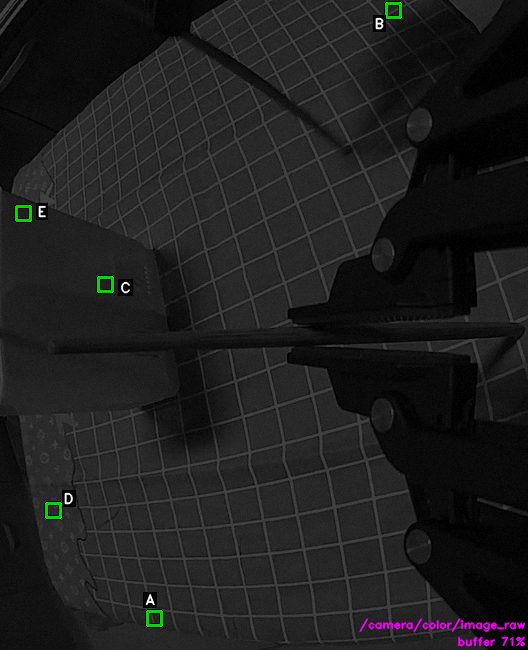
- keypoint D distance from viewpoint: 39.1 centimetres
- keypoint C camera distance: 28.4 centimetres
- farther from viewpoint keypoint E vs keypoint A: keypoint A
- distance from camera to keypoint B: 27.2 centimetres
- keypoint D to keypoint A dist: 17.2 centimetres
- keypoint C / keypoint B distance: 33.4 centimetres
